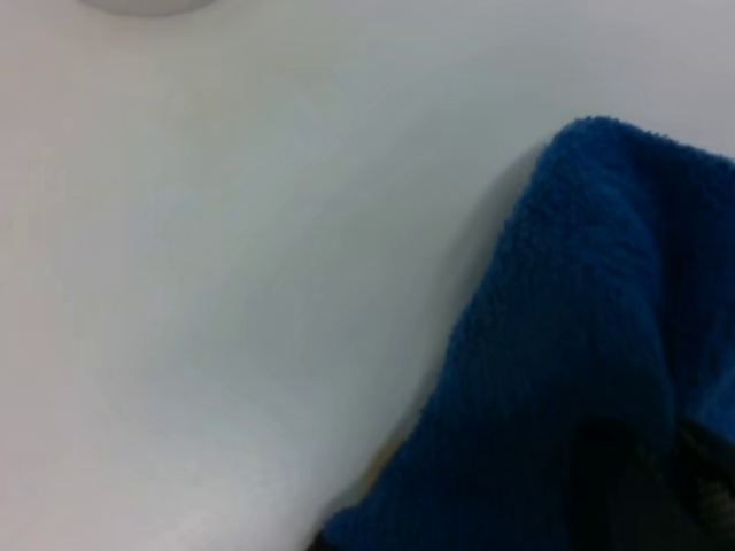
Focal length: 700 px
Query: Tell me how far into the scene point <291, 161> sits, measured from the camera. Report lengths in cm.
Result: 17.0 centimeters.
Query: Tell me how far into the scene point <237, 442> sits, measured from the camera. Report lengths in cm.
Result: 15.5 centimeters.
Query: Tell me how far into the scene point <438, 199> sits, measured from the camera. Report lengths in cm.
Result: 17.5 centimeters.
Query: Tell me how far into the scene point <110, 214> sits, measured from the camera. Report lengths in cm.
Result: 16.0 centimeters.
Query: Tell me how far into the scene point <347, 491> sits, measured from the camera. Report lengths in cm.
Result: 15.8 centimeters.
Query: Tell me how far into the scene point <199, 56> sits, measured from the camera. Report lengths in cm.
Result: 17.1 centimeters.
